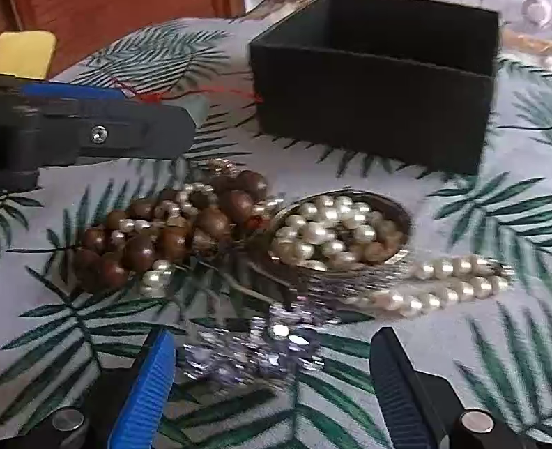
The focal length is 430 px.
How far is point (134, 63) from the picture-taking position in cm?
37.2

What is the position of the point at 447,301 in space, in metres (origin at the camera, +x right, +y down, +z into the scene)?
(0.065, 0.029, 0.152)

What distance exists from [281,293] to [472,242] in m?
0.09

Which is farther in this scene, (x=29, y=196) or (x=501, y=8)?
(x=501, y=8)

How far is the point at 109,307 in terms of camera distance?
0.17 m

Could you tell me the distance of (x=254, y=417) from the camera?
130 millimetres

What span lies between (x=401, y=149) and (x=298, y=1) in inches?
49.13

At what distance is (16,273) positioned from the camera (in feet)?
0.61

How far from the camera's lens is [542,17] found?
1.52 meters

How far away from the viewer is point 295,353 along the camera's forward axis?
13.8cm

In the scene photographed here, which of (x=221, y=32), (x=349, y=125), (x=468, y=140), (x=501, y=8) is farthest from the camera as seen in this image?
(x=501, y=8)

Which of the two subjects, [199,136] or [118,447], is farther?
[199,136]

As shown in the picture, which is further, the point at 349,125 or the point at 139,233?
the point at 349,125

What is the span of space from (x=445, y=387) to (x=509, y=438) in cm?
2.1

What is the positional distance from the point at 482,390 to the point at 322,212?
0.09 m

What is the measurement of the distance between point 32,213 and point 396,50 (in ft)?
0.87

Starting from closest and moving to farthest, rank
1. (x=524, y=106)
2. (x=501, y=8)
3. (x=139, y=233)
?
(x=139, y=233) → (x=524, y=106) → (x=501, y=8)

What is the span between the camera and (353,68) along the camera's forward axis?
19.2cm

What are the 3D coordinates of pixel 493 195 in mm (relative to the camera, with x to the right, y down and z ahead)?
(107, -15, 193)

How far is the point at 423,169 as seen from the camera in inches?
8.34

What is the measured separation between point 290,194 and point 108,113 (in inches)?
4.22

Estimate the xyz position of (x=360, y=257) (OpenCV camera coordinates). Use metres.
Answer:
(0.031, 0.012, 0.154)

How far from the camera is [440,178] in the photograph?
205 millimetres
